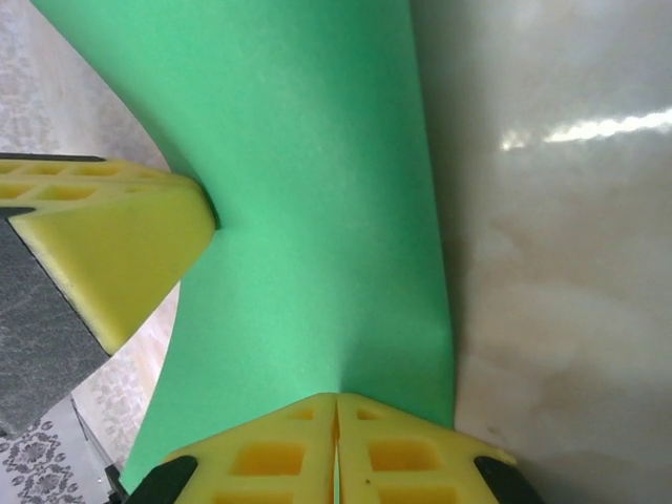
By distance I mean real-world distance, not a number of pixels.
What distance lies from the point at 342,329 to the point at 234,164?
0.042 meters

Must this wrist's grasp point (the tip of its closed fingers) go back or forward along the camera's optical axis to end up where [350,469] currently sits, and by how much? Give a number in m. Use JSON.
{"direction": "back", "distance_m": 0.033}

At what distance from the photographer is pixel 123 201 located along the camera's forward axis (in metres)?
0.087

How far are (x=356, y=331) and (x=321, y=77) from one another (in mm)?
46

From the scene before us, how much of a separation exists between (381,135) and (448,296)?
2.7cm

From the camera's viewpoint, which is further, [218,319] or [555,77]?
[218,319]

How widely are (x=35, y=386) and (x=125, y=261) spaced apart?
0.093ft

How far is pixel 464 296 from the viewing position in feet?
0.205

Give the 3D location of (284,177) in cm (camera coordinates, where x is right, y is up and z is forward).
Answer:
(-1.0, 1.5, 7.9)

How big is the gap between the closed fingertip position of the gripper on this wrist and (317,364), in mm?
12

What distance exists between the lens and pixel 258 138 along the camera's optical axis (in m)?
0.080

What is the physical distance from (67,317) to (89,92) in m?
0.109

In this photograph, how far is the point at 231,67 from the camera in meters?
0.076

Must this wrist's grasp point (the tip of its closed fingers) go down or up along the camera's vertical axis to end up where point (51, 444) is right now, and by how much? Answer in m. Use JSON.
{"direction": "down", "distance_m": 0.243}

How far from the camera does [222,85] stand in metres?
0.080

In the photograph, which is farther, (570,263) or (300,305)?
(300,305)

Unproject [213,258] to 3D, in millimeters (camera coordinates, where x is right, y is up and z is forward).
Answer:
(-33, -1, 111)

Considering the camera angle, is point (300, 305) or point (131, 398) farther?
point (131, 398)

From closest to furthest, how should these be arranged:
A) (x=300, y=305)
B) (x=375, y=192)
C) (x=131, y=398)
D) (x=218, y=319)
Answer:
(x=375, y=192) → (x=300, y=305) → (x=218, y=319) → (x=131, y=398)

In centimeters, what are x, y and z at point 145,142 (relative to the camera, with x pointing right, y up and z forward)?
(-6.0, 3.6, 12.9)

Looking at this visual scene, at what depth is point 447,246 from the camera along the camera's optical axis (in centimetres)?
6.2

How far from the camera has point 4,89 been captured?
26.4 cm

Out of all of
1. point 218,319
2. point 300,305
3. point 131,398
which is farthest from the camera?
point 131,398

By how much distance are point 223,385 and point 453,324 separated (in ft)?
0.304

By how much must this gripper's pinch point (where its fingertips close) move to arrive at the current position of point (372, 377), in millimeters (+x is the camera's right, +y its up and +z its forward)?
(6, 11, -12)

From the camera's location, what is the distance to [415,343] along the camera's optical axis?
0.232ft

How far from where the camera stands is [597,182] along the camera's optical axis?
45 mm
